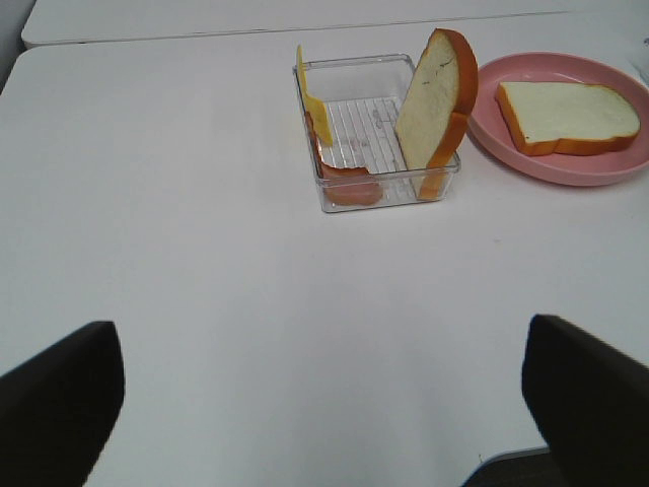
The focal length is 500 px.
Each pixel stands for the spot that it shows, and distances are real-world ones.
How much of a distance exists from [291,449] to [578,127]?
1.384ft

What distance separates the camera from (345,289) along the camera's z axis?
0.425 metres

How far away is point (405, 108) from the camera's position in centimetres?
52.3

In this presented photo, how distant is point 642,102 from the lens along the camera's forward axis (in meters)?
0.552

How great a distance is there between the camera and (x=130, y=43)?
669mm

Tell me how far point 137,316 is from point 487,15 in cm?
62.5

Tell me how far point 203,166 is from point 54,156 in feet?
0.512

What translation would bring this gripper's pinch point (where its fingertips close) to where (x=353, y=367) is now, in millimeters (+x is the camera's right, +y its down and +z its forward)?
(23, 79, 259)

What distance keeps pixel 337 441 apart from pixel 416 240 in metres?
0.191

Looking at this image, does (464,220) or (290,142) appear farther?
(290,142)

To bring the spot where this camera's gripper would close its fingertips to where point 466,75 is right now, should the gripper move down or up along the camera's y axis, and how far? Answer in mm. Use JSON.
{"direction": "up", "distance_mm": 150}

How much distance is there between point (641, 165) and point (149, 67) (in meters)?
0.560

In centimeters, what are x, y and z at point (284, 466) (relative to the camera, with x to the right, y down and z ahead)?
(-2.5, 16.3, 33.5)

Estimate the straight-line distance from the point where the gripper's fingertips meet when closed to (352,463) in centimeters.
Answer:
25.2

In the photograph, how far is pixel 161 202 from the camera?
48.7 centimetres

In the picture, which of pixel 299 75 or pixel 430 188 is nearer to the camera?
pixel 430 188

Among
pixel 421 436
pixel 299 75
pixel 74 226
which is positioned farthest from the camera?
pixel 299 75

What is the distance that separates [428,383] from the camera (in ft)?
1.224

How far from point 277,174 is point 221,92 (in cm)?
15.6

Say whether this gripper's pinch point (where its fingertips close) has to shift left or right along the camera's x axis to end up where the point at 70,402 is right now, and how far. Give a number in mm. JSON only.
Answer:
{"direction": "left", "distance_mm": 48}

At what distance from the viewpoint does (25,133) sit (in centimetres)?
54.9

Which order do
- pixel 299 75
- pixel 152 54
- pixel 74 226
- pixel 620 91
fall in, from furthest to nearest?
pixel 152 54 > pixel 620 91 > pixel 299 75 > pixel 74 226

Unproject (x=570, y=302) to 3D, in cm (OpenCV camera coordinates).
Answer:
(20.6, 6.8, 41.9)

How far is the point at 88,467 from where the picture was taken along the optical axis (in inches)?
4.11

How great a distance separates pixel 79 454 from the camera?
0.331ft

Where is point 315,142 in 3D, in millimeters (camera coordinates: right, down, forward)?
(-7, -76, 483)

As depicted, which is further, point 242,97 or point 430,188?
point 242,97
